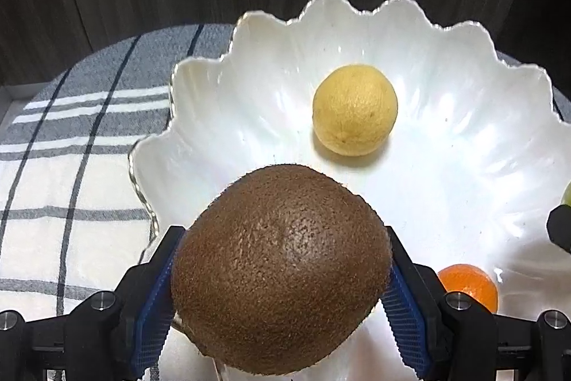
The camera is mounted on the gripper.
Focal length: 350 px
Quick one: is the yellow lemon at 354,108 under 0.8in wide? no
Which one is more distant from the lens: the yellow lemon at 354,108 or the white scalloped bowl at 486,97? white scalloped bowl
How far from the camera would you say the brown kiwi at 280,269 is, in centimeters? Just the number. 7.5
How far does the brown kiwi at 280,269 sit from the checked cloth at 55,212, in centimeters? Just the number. 20.4
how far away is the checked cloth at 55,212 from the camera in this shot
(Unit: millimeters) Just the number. 205
